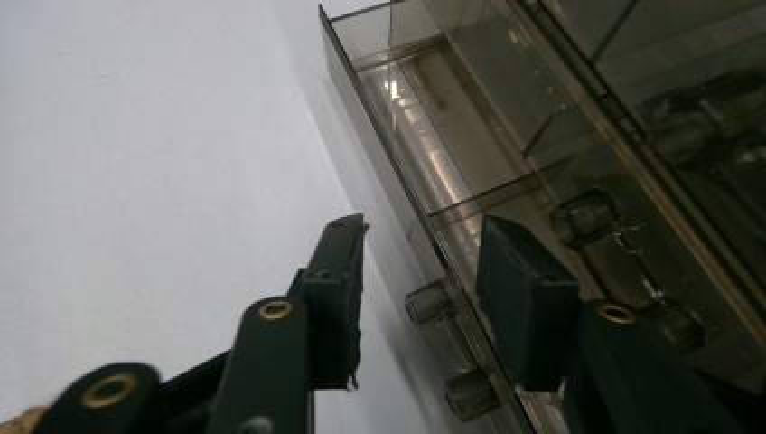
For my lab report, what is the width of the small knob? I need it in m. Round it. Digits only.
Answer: 0.01
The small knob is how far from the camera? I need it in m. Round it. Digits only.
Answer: 0.11
